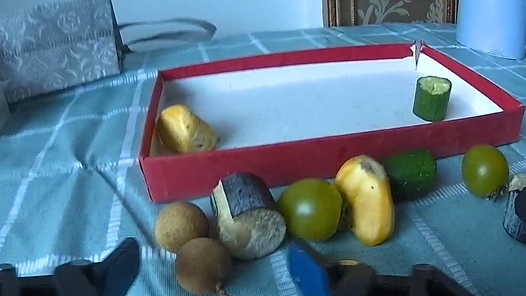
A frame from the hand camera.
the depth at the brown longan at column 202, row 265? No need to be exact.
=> 155 mm
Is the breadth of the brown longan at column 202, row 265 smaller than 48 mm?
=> yes
